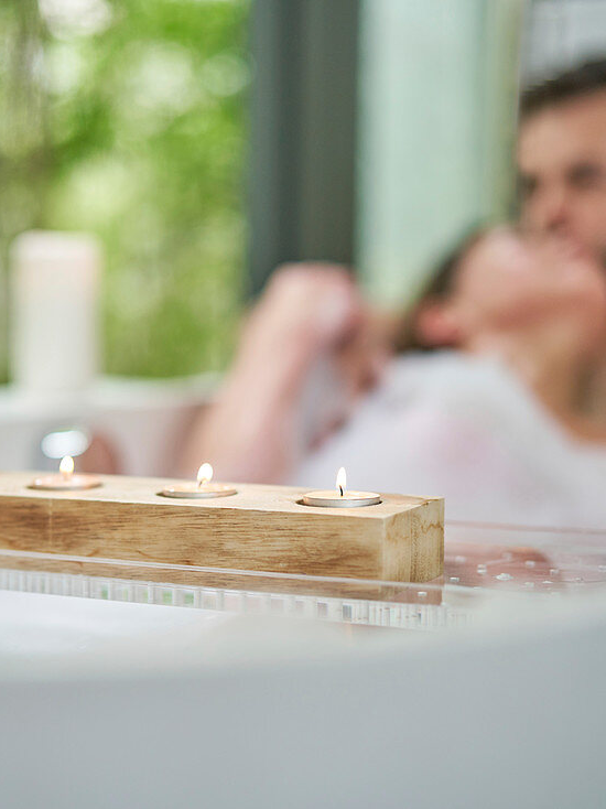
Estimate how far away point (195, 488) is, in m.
0.532
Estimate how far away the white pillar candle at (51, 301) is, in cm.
150.0
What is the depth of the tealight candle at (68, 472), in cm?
56.8
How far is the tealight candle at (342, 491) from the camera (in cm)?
49.2
